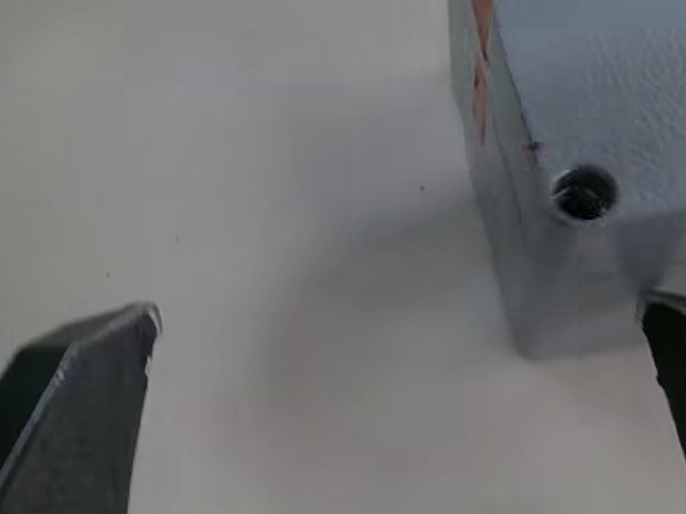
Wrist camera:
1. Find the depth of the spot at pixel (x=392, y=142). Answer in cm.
The range from the camera to the spot at pixel (x=392, y=142) is 16.0 centimeters.
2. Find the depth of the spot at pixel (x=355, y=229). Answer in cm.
The range from the camera to the spot at pixel (x=355, y=229) is 15.2 centimeters.
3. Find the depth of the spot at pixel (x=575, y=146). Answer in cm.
The range from the camera to the spot at pixel (x=575, y=146) is 8.9 centimeters.
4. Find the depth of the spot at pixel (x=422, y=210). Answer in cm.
The range from the camera to the spot at pixel (x=422, y=210) is 15.1 centimeters.
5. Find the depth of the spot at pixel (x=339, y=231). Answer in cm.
The range from the camera to the spot at pixel (x=339, y=231) is 15.2 centimeters.
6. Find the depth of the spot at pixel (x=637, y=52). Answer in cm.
The range from the camera to the spot at pixel (x=637, y=52) is 9.5 centimeters.
